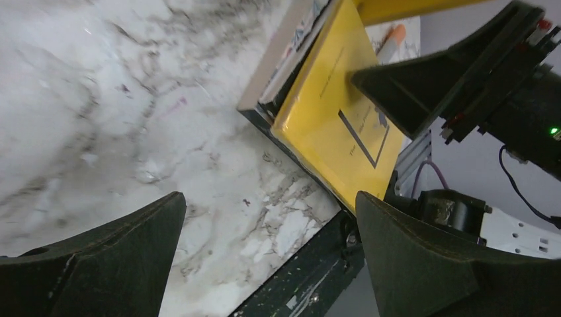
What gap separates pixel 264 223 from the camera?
283 mm

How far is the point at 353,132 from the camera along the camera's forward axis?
286 mm

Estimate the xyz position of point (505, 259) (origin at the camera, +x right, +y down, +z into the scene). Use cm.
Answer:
(4.8, 2.1, 6.0)

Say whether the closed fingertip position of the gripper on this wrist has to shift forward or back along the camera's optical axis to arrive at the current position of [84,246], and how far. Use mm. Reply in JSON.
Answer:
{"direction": "back", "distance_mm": 71}

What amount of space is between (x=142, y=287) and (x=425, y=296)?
3.69 inches

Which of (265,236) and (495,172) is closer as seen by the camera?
(265,236)

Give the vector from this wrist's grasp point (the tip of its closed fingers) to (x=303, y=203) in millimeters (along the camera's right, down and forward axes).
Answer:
(30, 29, 180)

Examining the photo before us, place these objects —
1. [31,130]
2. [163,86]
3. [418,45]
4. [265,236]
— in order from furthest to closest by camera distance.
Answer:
[418,45]
[265,236]
[163,86]
[31,130]

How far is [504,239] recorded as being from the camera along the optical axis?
13.71 inches

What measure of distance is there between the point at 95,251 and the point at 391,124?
1.152 ft

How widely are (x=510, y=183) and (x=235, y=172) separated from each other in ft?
2.023

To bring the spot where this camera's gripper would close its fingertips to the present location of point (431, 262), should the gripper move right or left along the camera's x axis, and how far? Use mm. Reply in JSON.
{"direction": "right", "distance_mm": 46}

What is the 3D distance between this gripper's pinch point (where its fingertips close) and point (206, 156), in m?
0.095

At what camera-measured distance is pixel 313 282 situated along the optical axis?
1.189ft

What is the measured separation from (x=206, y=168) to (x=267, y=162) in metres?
0.069

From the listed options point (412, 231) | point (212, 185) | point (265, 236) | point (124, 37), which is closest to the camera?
point (412, 231)

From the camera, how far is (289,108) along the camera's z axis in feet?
0.712

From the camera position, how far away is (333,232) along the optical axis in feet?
1.277

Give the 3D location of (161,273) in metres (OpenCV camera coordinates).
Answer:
(-0.052, 0.047, 0.120)

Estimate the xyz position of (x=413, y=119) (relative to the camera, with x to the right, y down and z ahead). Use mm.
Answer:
(101, -33, 221)

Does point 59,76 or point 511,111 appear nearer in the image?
point 59,76

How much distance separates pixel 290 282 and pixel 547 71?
297mm

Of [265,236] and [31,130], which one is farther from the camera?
[265,236]

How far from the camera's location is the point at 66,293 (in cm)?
6.7

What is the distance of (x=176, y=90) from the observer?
20.1 centimetres

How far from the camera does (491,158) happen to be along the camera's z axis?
1.952ft

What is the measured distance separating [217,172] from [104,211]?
0.085 meters
